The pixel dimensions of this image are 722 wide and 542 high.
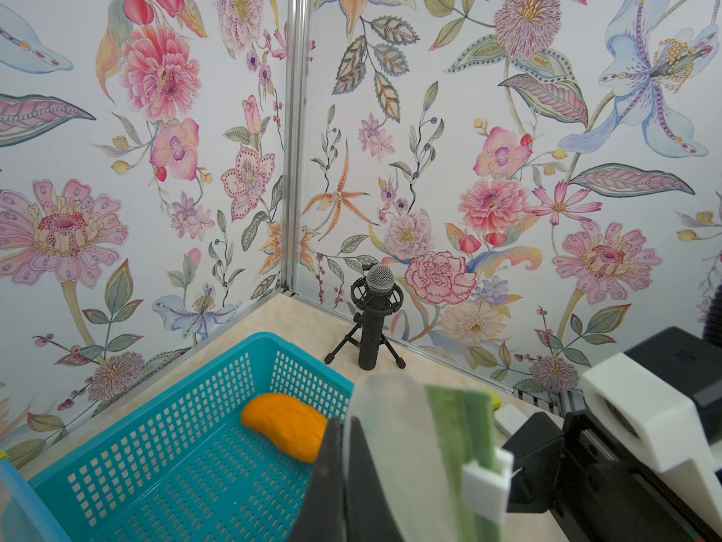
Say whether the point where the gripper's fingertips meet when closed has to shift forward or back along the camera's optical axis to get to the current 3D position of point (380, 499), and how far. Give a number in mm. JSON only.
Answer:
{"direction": "back", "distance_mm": 30}

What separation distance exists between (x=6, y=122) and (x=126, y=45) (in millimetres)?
169

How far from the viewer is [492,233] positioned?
0.646 m

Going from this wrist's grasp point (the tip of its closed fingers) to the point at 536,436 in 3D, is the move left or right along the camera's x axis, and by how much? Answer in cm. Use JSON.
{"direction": "right", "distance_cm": 11.2}

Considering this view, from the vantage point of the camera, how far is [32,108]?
0.318 meters

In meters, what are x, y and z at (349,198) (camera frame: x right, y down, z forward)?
(-0.033, -0.170, 0.753)

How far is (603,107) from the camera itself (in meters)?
0.511

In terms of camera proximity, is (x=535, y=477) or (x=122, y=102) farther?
(x=122, y=102)

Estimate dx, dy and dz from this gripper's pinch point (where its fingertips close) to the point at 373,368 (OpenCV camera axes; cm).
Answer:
(3.0, 14.6, 56.1)

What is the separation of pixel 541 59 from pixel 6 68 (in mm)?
724

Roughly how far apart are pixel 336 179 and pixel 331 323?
0.338 m

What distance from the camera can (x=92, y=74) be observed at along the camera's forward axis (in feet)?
1.178

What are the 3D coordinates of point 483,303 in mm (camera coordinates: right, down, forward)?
(275, 67, 706)

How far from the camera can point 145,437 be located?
0.387m

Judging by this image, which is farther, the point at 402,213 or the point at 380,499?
the point at 402,213

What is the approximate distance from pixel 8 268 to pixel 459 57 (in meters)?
0.739

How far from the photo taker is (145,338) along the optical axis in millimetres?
536

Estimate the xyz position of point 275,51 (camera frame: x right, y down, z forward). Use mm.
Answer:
(-184, -441, 631)

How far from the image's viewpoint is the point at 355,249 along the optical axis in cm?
79.6

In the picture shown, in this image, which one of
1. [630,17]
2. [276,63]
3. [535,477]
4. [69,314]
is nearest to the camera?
[535,477]

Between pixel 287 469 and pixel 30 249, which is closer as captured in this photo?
pixel 30 249

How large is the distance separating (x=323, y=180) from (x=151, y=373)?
0.543 metres

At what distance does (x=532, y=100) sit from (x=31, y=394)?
0.883 m

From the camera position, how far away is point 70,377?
434mm

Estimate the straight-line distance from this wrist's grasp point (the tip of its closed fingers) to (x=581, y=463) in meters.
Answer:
0.173

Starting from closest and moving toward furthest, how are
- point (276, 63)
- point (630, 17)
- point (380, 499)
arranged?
point (380, 499) < point (630, 17) < point (276, 63)

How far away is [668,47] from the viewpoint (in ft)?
1.512
